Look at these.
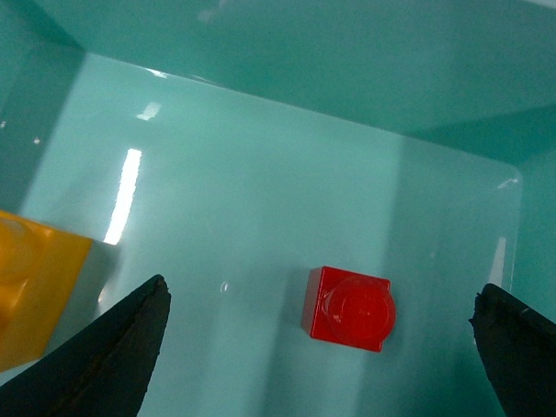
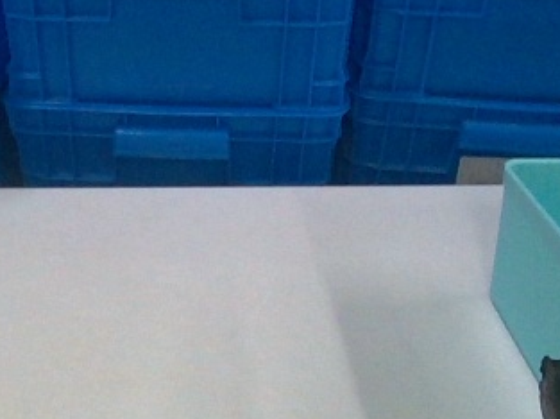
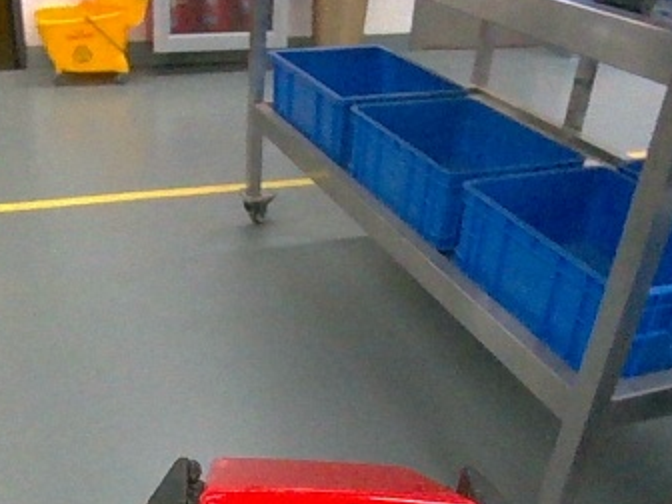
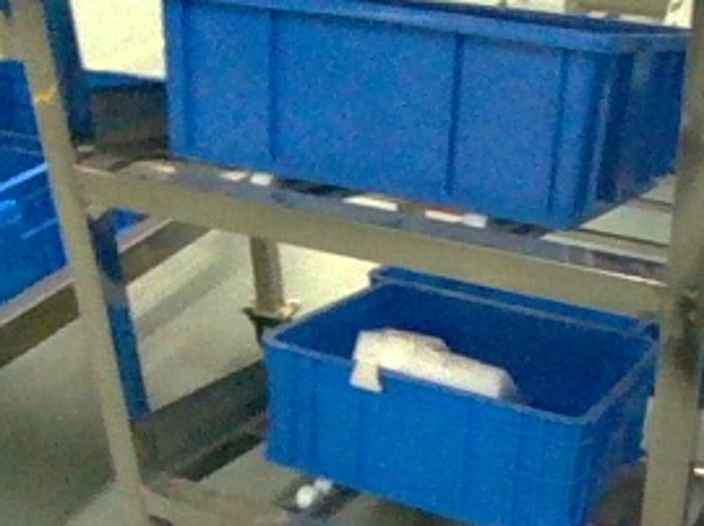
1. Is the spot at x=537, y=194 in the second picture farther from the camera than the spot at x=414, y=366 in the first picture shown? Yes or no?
yes
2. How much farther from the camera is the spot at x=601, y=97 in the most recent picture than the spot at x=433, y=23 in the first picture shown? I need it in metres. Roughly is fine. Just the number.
0.77
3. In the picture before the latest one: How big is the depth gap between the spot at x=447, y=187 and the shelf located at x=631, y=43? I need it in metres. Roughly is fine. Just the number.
0.49
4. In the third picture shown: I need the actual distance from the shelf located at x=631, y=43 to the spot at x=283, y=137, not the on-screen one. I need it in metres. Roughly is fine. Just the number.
1.24
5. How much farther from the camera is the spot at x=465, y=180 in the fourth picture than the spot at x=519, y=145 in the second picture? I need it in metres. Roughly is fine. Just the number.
0.28
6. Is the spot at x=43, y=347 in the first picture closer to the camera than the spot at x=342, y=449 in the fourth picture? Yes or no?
yes
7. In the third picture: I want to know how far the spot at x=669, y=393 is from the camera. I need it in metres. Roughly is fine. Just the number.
1.25
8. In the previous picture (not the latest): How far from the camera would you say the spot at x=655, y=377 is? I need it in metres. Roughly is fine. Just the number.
1.26
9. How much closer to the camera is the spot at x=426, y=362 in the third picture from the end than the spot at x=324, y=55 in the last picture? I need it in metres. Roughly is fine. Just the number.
0.55
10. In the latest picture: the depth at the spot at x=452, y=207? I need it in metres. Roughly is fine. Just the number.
0.98
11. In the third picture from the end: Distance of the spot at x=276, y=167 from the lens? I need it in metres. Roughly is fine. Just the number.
0.67
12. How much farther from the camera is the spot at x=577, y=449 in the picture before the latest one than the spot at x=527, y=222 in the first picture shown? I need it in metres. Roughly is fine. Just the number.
1.02
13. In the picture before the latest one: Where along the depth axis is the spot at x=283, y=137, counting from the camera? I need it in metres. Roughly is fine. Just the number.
2.19
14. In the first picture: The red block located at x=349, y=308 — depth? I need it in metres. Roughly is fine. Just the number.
0.14
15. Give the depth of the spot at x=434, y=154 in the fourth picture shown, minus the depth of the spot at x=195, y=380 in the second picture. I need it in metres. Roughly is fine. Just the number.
0.55
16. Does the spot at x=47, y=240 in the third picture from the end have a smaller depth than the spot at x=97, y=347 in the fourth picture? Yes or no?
yes
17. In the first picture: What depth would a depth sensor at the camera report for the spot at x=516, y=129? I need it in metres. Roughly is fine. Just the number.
0.18
